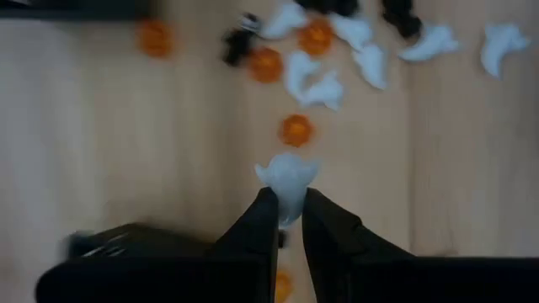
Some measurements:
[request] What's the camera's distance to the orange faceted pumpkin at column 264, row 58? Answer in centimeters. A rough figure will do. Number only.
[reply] 18
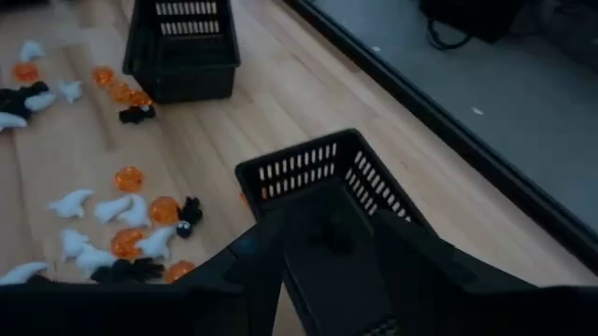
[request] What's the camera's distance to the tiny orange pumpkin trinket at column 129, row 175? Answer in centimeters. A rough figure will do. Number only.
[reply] 28
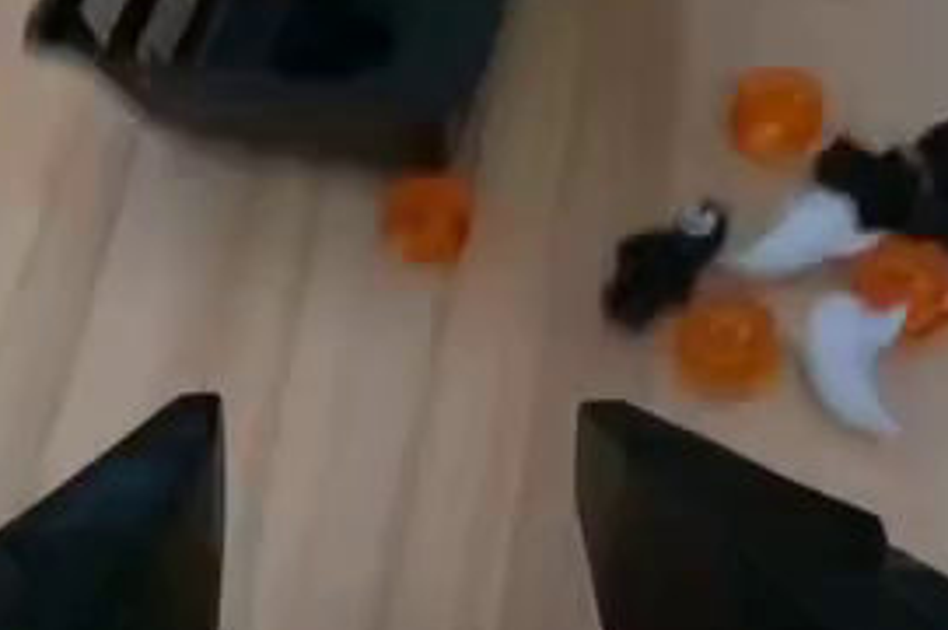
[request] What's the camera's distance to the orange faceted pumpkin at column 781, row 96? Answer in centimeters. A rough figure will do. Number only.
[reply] 28
